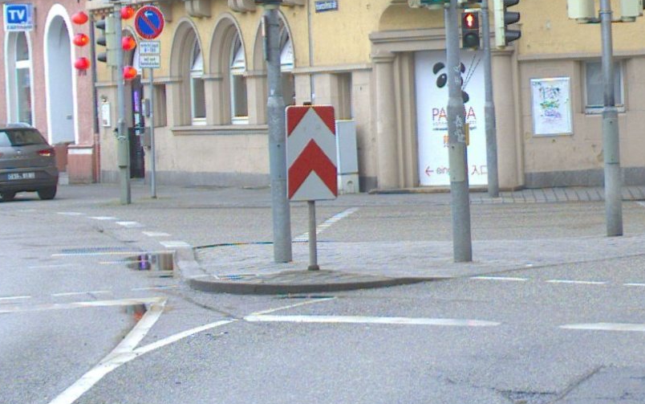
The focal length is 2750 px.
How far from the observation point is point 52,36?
6229 cm

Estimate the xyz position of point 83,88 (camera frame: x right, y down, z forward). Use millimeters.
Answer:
(-5285, -2487, 61065)

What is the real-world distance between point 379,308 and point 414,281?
7.10 feet

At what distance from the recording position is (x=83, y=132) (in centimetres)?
6106

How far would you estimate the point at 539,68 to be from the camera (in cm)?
4284

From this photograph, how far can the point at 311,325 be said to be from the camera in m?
17.9

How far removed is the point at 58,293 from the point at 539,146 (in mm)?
21642

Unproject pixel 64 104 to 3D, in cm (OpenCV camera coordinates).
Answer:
(-577, -216, 6194)

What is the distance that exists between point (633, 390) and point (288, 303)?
20.7 feet

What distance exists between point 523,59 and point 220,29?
37.4ft

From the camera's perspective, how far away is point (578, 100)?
42764mm

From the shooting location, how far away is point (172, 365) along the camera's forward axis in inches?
620

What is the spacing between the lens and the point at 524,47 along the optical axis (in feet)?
140

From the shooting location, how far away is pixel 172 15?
4725 centimetres

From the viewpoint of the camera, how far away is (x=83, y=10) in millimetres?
60418

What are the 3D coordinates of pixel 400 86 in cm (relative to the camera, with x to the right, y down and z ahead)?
(125, -185, 4432)

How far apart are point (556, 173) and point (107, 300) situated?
75.4 feet
